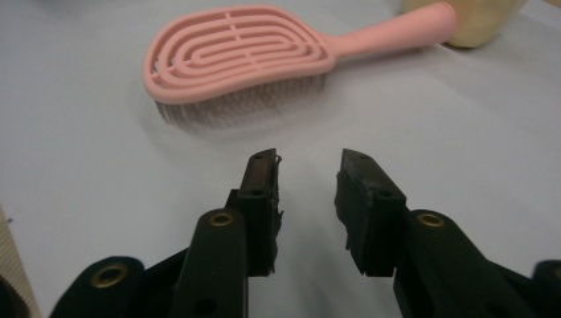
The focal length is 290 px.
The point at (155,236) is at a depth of 0.135 m.
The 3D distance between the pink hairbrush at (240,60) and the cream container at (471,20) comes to 0.188 m.
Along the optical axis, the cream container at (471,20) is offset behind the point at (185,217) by 0.080 m.
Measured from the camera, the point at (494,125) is 0.196 m away.
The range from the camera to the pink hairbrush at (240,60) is 0.162 m.
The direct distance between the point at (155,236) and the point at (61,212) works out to 0.048 m.
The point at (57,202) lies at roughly 0.140 m from the camera.
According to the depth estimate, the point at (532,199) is 0.163 m from the camera.
